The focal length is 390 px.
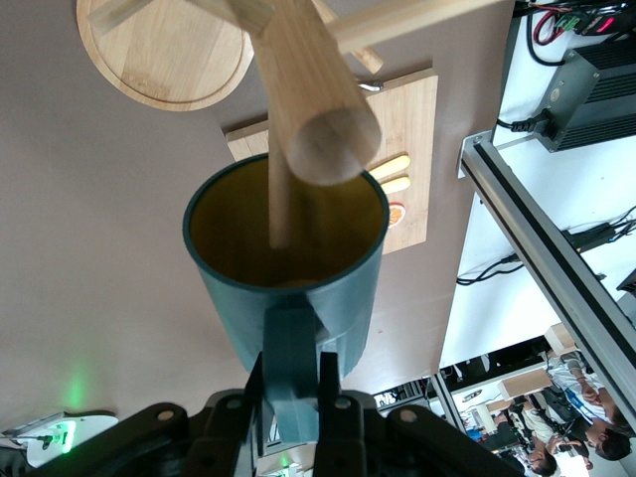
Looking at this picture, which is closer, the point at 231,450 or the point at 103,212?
the point at 231,450

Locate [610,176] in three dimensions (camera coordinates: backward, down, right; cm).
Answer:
(-71.5, -12.5, 54.3)

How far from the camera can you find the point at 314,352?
0.13 metres

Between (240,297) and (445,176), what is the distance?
498mm

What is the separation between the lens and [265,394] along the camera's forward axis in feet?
0.42

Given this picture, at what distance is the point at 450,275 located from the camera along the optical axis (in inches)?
33.81

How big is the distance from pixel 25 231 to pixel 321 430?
19.94 inches

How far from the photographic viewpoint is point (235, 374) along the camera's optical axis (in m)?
1.01

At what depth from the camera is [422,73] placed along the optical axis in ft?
1.36

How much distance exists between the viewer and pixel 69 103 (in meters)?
0.35

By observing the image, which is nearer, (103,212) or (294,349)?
(294,349)

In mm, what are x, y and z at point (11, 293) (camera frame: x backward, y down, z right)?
(-538, 72, -437)

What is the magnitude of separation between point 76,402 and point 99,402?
2.09 inches

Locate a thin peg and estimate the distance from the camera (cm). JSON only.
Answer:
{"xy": [281, 194], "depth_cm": 15.2}

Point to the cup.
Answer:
(288, 288)

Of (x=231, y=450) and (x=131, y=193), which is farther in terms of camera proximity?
(x=131, y=193)

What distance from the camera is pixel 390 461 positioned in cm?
10.7

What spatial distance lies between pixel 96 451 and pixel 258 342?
7.3 centimetres

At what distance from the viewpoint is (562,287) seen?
39.5 centimetres
